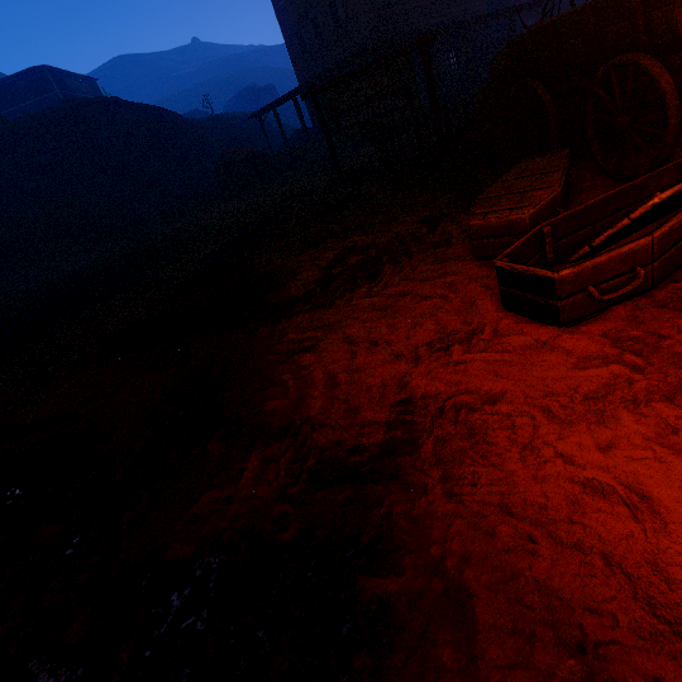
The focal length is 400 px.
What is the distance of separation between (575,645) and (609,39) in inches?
191

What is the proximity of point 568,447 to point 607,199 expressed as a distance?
2.19 metres

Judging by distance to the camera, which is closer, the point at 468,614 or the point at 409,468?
the point at 468,614

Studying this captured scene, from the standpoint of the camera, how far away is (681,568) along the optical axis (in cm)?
121

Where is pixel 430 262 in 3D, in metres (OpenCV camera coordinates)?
(0.88, -0.77, 3.89)

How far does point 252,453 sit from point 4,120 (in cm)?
3755

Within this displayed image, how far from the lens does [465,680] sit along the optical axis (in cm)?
118

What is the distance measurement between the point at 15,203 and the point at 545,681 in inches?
1134

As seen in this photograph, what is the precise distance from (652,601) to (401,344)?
1.79m

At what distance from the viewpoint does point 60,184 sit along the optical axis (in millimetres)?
22776

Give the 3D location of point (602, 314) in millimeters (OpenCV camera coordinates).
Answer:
(1534, -160, 2341)

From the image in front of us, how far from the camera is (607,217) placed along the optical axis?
2954 mm

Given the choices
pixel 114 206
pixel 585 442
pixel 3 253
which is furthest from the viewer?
pixel 114 206

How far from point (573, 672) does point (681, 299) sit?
2.00 m

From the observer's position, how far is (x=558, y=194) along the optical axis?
3309 millimetres

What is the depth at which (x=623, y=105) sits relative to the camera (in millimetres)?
3679

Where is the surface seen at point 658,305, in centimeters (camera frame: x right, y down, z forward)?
(179, -20, 224)

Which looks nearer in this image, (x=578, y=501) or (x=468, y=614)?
(x=468, y=614)

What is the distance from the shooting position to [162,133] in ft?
90.5

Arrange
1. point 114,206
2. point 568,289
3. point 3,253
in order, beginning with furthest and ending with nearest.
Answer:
point 114,206 → point 3,253 → point 568,289

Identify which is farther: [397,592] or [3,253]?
[3,253]

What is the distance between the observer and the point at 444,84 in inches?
957

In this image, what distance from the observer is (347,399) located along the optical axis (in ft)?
8.08
